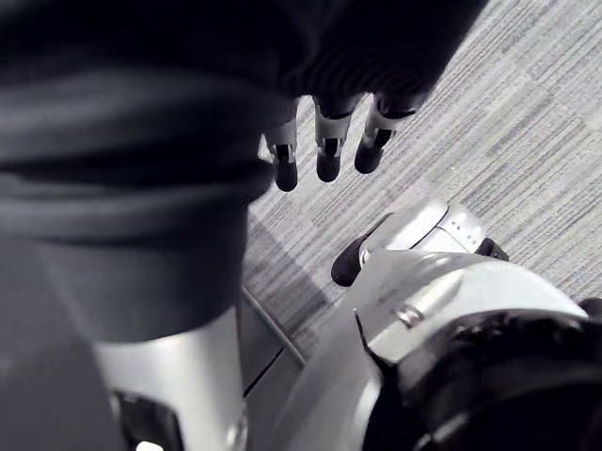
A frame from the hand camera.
Is it more than 0.3 m from the camera to pixel (392,210)?

Yes.

How far into the scene is pixel (378,177), counting from the camera in meters? Number only.

0.591

How do pixel (24,385) and pixel (278,256) compare, which is closer to the camera?

pixel (24,385)

Where along the depth axis is pixel (342,90), counting from the camera in meters? Number only.

0.085

Give me the depth of pixel (89,335). I need it in meters. Number only.

0.061

i need the depth for pixel (250,149)
I need it in meters. Number only.

0.059

